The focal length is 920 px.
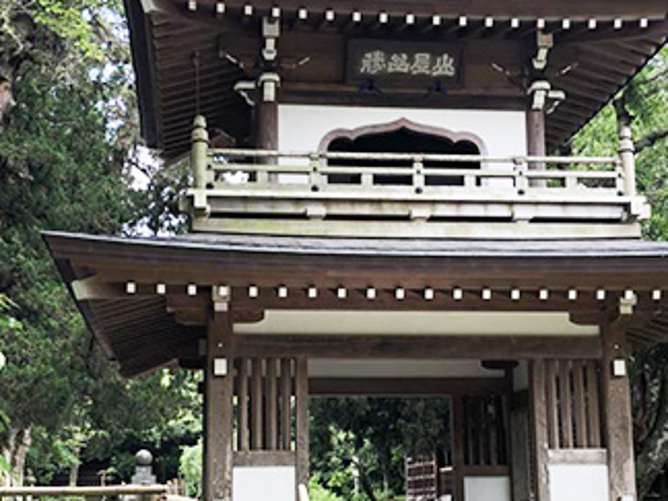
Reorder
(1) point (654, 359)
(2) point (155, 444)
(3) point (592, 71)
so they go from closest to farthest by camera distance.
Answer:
(3) point (592, 71) < (1) point (654, 359) < (2) point (155, 444)

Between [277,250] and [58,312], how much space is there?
29.1ft

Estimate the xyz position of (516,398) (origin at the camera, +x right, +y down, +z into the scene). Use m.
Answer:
(2.19, 1.78, 10.96)

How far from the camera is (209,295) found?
28.4 feet

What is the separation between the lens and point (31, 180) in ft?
56.8

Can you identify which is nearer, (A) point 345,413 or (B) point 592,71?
(B) point 592,71

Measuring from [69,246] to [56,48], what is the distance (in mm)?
11937

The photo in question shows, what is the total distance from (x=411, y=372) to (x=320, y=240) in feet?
8.69

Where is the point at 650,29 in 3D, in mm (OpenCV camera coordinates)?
(3564, -2467, 10645)

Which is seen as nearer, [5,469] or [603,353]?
[5,469]

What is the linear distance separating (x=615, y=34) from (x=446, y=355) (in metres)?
4.21

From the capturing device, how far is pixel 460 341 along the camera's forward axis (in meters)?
9.75

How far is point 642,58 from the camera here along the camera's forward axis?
1137 centimetres

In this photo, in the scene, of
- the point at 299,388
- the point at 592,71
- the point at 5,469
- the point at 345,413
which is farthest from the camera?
the point at 345,413

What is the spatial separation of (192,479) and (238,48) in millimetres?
24081

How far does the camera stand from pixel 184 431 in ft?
117

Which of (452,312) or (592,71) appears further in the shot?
(592,71)

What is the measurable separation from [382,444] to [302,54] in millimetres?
13323

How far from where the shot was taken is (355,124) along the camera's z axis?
10912 millimetres

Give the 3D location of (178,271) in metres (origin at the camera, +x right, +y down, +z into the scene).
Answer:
(-1.38, 0.19, 8.21)

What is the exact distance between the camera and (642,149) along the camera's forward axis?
15.6m

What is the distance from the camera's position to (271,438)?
902 centimetres

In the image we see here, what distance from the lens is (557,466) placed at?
366 inches
